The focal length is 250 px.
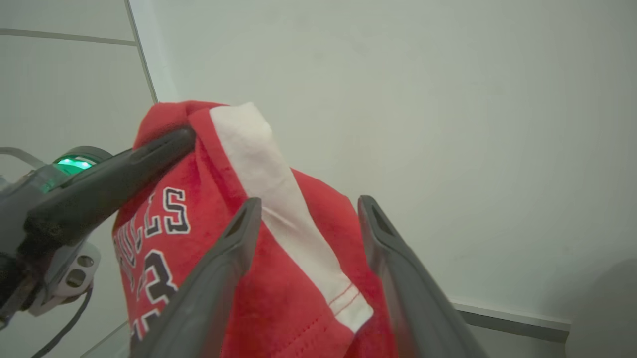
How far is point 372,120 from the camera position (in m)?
0.569

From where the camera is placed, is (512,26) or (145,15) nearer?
(512,26)

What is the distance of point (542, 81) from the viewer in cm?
40.7

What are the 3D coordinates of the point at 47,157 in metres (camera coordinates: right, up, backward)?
(-0.681, 0.100, -0.576)

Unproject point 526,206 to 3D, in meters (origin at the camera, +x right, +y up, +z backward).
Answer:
(0.418, -0.017, -0.488)

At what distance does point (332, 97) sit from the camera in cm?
59.5

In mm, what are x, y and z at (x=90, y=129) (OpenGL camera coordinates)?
(-637, 190, -655)

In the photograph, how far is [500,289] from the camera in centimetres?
57.4

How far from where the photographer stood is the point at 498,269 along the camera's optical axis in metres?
0.560

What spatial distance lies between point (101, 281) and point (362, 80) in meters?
0.886

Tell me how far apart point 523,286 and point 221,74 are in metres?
0.970

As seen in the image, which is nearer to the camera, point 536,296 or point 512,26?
point 512,26

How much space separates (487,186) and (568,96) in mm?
198

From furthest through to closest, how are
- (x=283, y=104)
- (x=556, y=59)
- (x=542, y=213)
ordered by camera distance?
1. (x=283, y=104)
2. (x=542, y=213)
3. (x=556, y=59)

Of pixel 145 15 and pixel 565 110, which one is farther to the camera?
pixel 145 15

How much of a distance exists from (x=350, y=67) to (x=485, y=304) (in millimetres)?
662

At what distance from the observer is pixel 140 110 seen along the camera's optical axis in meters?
0.763

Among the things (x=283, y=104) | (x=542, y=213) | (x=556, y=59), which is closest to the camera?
(x=556, y=59)

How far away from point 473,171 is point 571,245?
240mm

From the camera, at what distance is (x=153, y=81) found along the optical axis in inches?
31.08

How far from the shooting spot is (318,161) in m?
0.681

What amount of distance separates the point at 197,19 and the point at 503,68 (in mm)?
783

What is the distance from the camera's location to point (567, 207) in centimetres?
45.5
